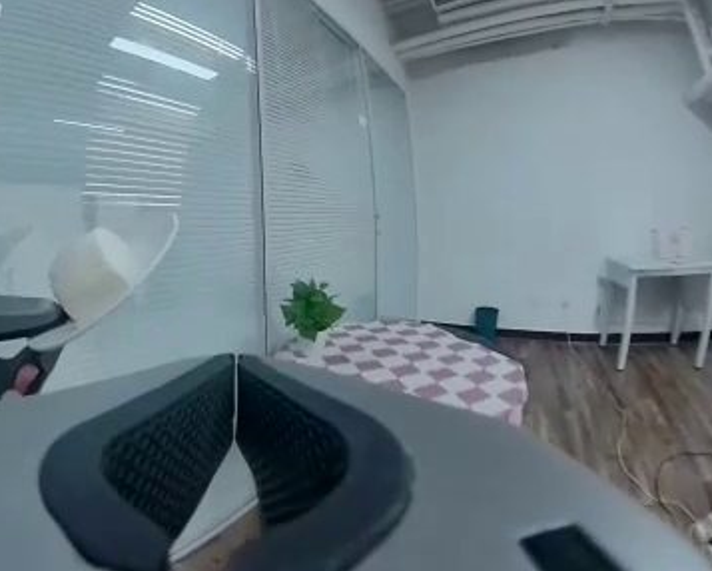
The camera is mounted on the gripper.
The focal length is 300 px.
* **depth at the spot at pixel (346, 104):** 152.5 centimetres
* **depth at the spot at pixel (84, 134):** 40.9 centimetres
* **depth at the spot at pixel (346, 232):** 159.7 centimetres
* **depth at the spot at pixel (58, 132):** 35.6 centimetres
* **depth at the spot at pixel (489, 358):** 104.7 centimetres
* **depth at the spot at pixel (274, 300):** 109.2 centimetres
